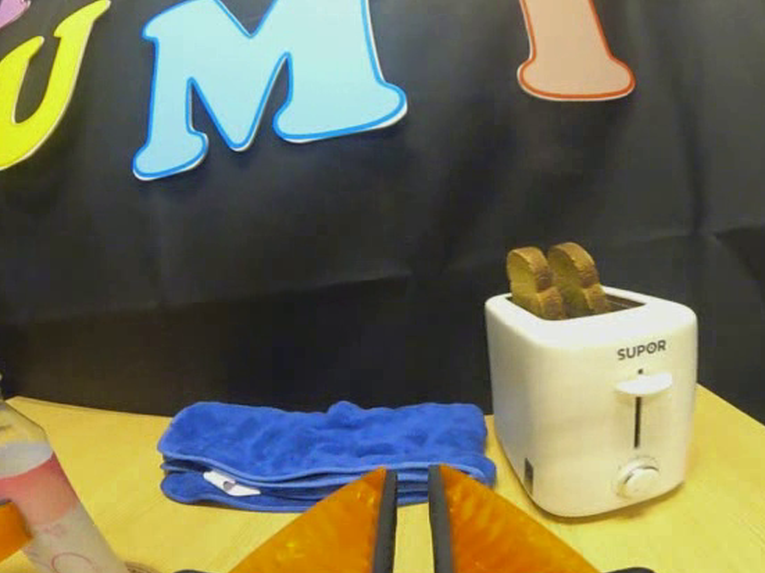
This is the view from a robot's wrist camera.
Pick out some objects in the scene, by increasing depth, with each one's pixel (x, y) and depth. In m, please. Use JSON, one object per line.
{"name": "white toaster", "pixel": [593, 414], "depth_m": 0.249}
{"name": "blue towel", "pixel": [295, 459], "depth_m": 0.360}

